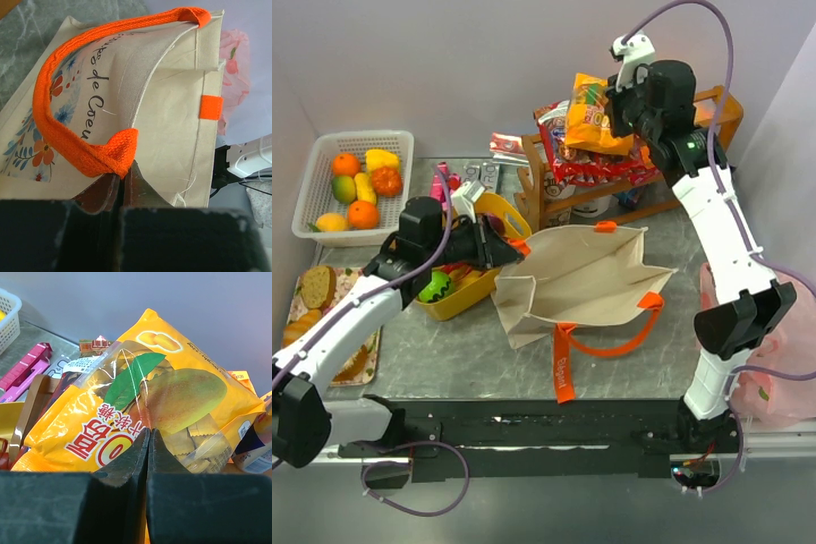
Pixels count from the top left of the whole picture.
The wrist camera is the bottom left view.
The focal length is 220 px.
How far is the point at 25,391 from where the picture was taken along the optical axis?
1.871 ft

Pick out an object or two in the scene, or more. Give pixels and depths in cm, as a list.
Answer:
- orange crisp bag (160, 399): 16.0 cm

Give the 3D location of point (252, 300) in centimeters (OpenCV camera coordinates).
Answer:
(18.3, -16.9, 32.8)

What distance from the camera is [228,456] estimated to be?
175 millimetres

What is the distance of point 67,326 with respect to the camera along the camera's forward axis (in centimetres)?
63.9

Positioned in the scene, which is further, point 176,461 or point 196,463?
point 196,463

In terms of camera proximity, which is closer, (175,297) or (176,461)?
(176,461)

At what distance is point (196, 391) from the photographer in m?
0.168

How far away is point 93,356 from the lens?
0.255 meters

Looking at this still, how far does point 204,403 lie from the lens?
167mm

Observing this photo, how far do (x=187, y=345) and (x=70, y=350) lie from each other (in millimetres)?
559

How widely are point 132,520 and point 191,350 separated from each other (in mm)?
144

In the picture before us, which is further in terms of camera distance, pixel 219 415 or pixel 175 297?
pixel 175 297

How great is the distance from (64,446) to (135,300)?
382mm

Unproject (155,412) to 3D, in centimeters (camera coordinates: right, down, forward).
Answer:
(1.4, 0.3, 15.8)

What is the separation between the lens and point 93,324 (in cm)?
57.7

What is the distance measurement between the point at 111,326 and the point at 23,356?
28.1 cm

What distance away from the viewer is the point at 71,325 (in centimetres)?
62.5
